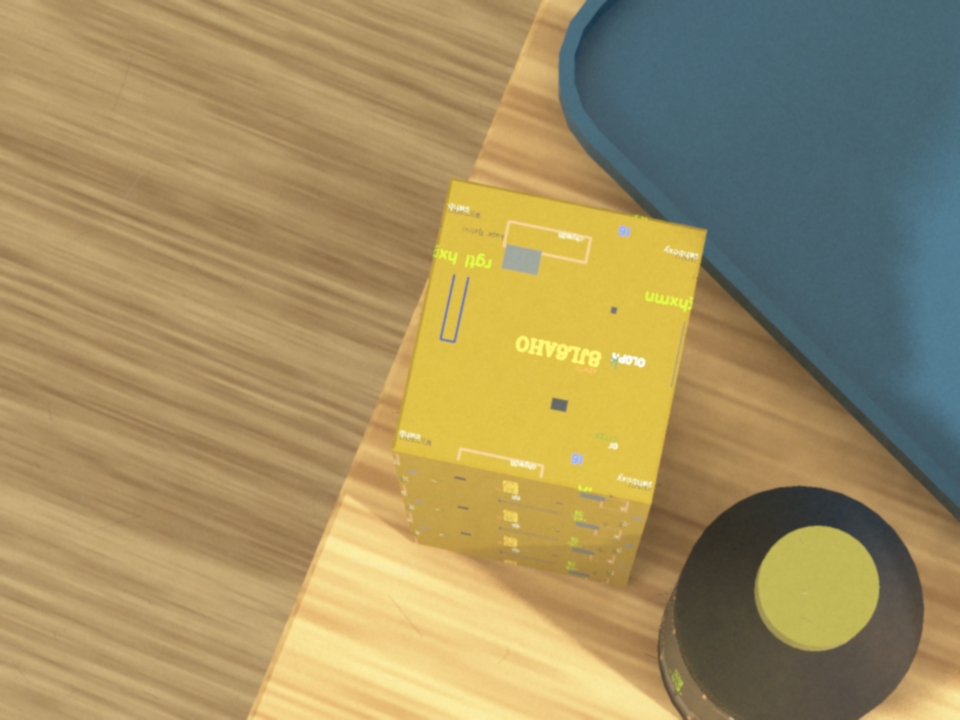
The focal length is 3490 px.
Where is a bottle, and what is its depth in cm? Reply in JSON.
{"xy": [791, 612], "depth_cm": 86.4}
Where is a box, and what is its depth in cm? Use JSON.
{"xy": [543, 380], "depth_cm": 85.9}
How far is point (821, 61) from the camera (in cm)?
107.0
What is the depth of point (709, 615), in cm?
90.5
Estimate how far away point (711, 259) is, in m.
1.047
